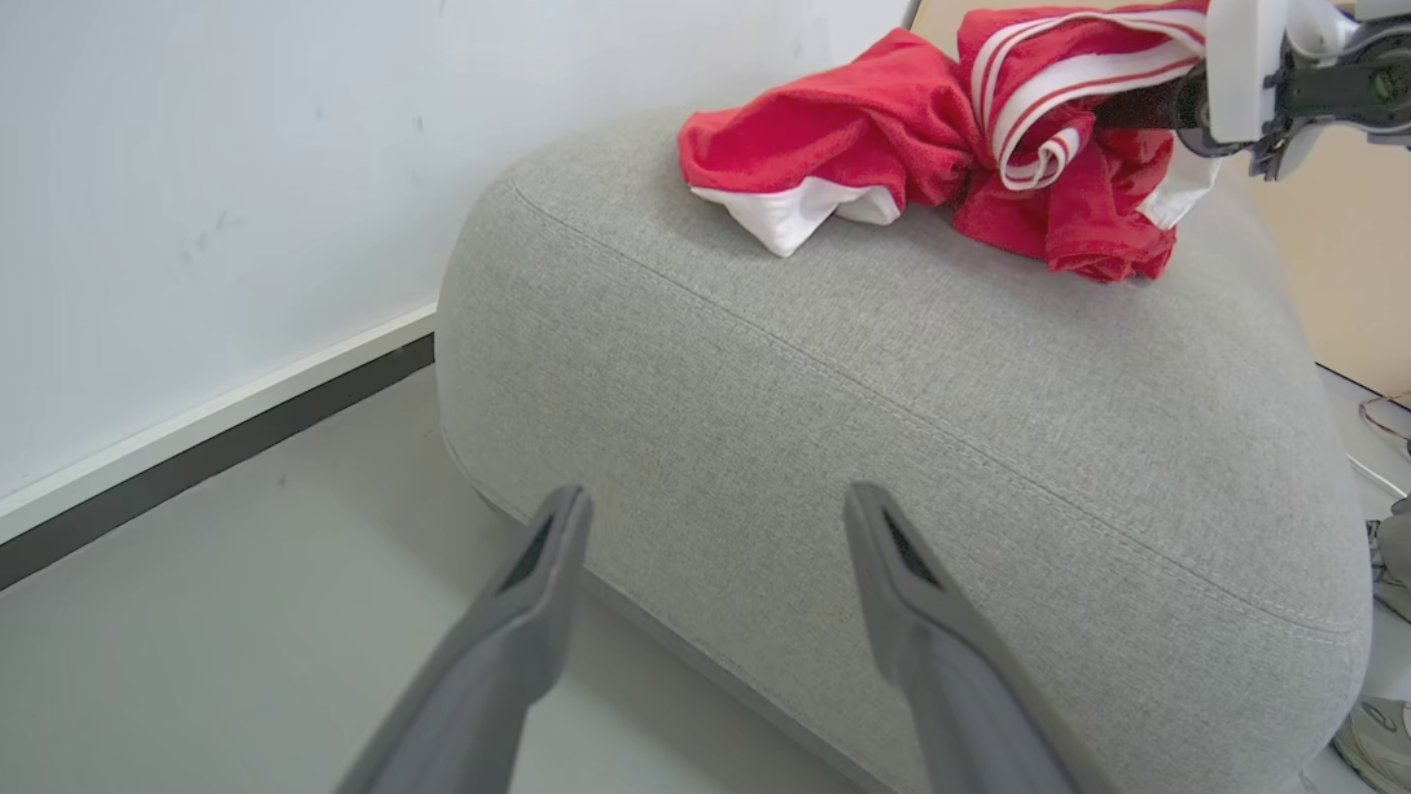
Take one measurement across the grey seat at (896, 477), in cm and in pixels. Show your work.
Actual size ≈ 54.0 cm
Endpoints: (439, 417), (1361, 538)
Size in pixels = sqrt((1361 - 439)^2 + (538 - 417)^2) = 930 px
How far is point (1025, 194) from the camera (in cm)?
33.6
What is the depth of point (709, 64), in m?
0.86
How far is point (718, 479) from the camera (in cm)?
33.4
